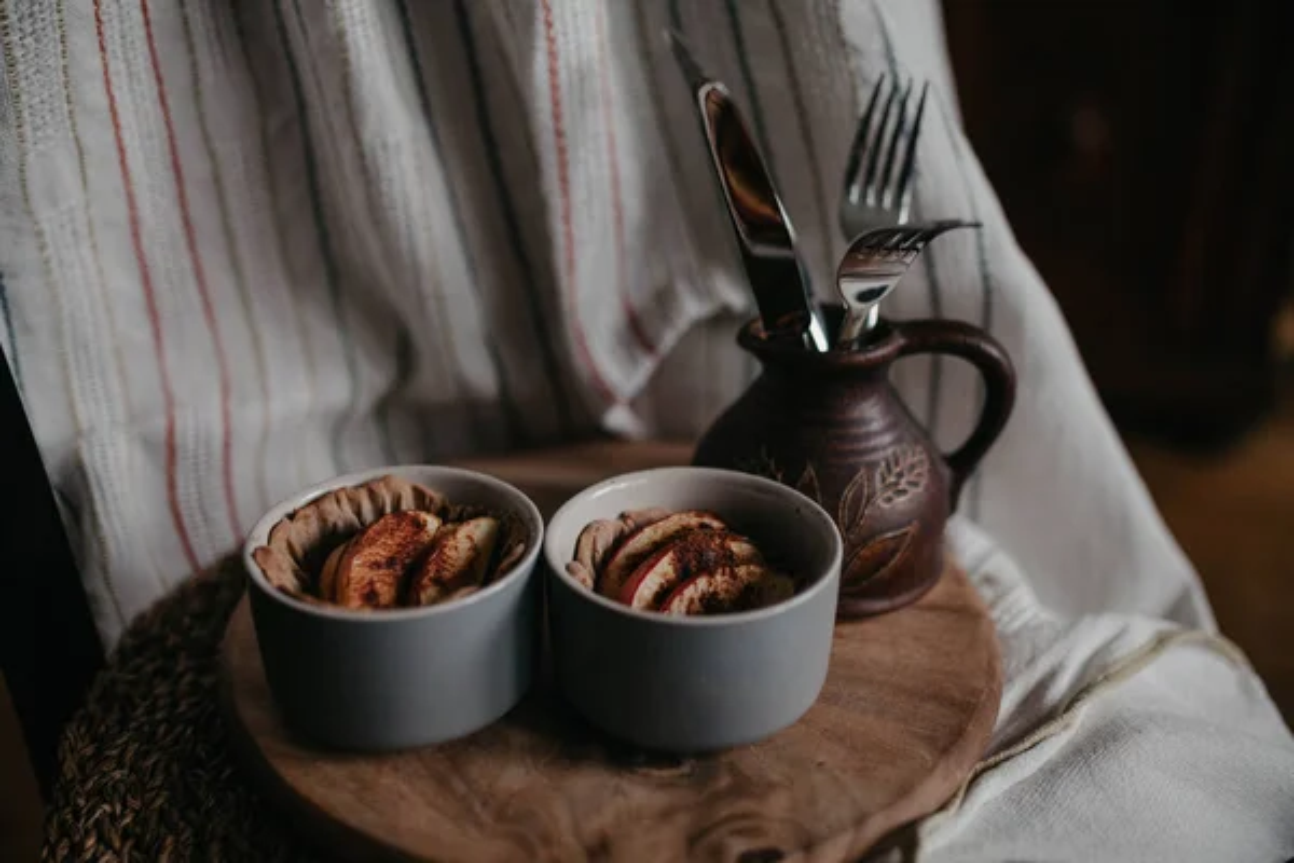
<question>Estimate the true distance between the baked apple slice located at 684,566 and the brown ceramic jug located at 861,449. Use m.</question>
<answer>Best guess: 0.085 m.</answer>
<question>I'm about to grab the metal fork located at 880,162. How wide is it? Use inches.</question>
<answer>It measures about 0.9 in.</answer>
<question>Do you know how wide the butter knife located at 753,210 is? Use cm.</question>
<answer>Somewhere near 1.7 cm.</answer>
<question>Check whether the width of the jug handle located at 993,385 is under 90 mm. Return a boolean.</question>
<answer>true</answer>
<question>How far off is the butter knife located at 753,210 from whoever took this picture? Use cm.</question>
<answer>Its depth is about 56.0 cm.</answer>
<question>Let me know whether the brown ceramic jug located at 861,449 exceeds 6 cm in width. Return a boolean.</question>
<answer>true</answer>
